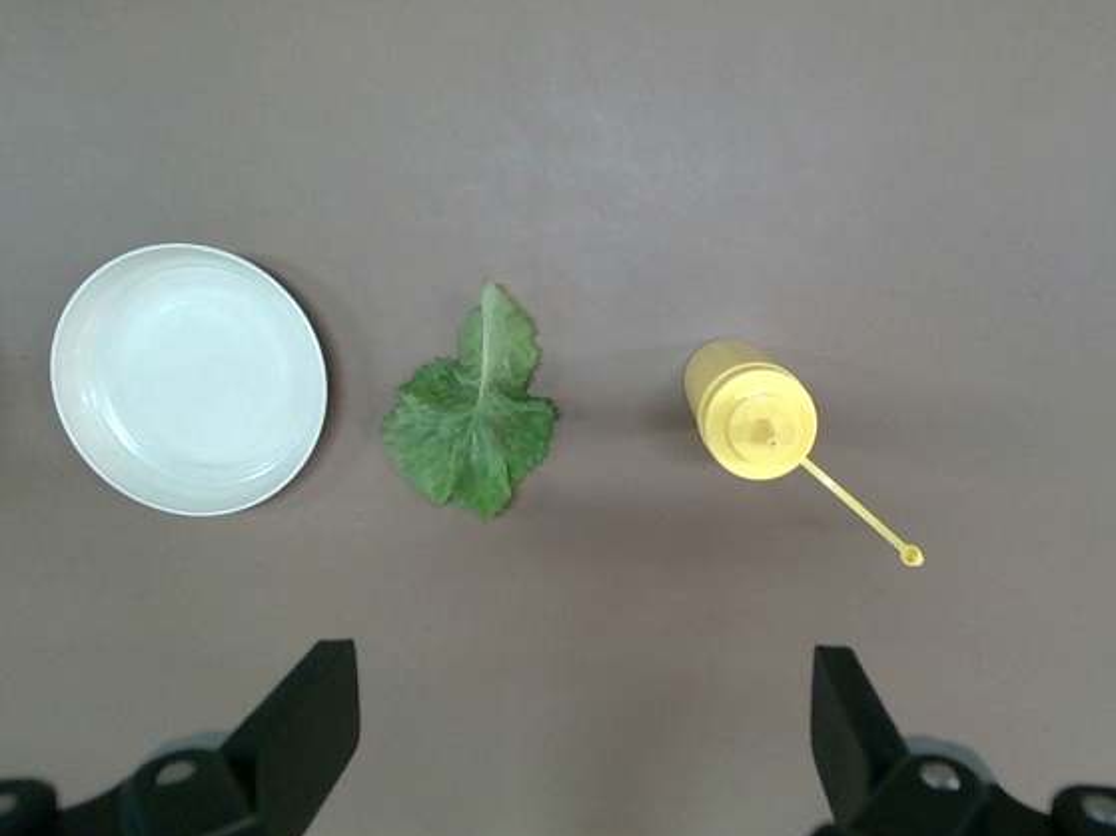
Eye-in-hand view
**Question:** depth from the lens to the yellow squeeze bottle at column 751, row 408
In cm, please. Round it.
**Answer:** Approximately 41 cm.

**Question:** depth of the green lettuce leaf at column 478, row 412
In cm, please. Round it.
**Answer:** Approximately 56 cm.

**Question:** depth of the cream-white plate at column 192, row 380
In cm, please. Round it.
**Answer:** Approximately 57 cm.

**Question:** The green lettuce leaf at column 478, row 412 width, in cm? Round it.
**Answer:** Approximately 14 cm.

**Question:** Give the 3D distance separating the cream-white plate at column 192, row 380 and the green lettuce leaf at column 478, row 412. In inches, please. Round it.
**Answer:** Approximately 9 in.

